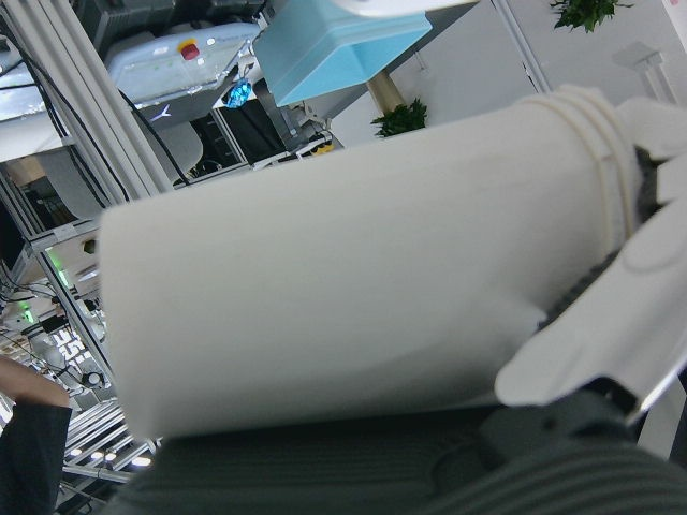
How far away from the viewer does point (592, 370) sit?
0.082m

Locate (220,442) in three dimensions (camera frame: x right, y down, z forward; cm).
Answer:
(-2.7, 4.0, 10.9)

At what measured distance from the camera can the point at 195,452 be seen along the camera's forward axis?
107 mm

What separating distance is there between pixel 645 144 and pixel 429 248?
0.156 feet

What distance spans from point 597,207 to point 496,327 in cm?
3.1

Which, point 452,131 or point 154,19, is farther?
point 154,19

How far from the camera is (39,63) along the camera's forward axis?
0.538 m

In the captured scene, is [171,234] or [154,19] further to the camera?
[154,19]

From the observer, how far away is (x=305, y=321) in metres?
0.100

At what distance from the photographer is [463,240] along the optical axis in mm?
98

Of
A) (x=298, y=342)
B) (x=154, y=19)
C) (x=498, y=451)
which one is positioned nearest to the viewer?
(x=498, y=451)

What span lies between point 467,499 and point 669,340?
0.046m

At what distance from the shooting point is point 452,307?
0.101m

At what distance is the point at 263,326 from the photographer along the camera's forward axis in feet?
0.331

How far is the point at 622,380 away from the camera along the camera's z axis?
0.084 m

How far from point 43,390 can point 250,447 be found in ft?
4.182

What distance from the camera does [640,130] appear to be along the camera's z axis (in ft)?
0.331

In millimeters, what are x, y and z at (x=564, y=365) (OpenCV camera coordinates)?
(36, 17, 82)

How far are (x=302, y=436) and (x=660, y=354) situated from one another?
0.073 metres

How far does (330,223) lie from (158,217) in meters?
0.040

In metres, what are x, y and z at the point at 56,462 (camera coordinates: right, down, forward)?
(-0.657, 0.460, 1.127)

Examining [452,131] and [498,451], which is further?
[452,131]

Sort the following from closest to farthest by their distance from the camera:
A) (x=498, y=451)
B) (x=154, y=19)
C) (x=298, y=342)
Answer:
(x=498, y=451), (x=298, y=342), (x=154, y=19)
